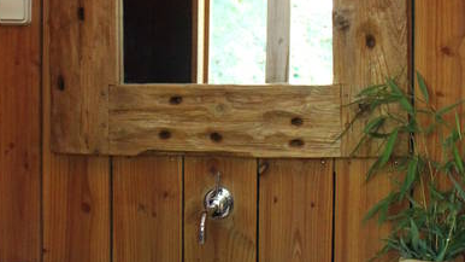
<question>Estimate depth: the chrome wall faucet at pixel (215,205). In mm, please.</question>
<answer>2886</answer>
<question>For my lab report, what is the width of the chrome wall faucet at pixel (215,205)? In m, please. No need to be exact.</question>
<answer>0.06</answer>
